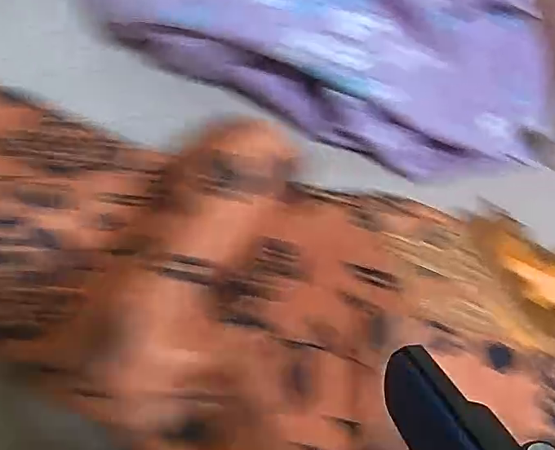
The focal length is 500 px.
Is the folded purple floral garment at [319, 3] nearer the camera than the spot at [539, 11] is? Yes or no?
yes
Order the spot at [399, 365] and the golden collar at [548, 281] by distance to the camera: which is closest? Tell me briefly.
I'd say the spot at [399, 365].
How far is it from the spot at [437, 95] over to the golden collar at [548, 281] (inches)? Tell me briefly.
Straight line: 6.6 inches.
How far away does the spot at [126, 4] sit from the point where this was shot (inches)? Tell me briefly.
It's roughly 13.7 inches from the lens.
Is the spot at [122, 373] farther from the camera than the spot at [450, 140], or is it the other way around? Tell me briefly.
The spot at [450, 140] is further.
the spot at [437, 95] further than 20 inches from cam
Yes or no?
no
